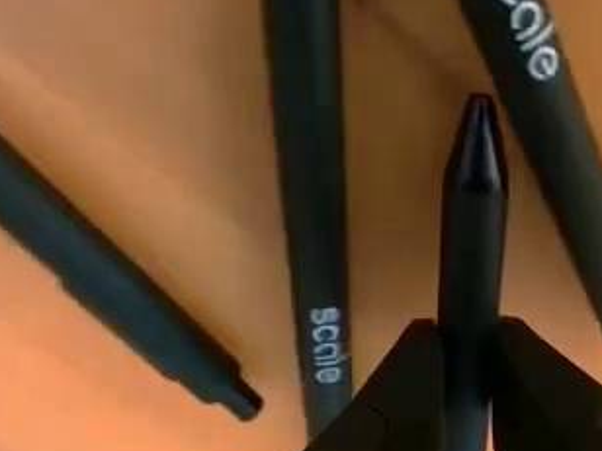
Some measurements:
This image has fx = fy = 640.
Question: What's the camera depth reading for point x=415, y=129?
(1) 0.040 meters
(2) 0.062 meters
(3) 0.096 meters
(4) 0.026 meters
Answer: 3

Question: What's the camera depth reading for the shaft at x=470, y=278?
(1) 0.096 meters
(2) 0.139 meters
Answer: 1

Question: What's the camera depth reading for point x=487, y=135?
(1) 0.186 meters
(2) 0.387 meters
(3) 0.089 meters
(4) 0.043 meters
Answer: 3

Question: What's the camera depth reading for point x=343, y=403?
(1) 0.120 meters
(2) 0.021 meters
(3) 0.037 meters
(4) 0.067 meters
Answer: 1

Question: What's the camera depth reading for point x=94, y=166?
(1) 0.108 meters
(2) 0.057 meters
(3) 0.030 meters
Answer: 1

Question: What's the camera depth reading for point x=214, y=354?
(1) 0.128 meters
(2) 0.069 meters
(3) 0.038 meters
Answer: 1

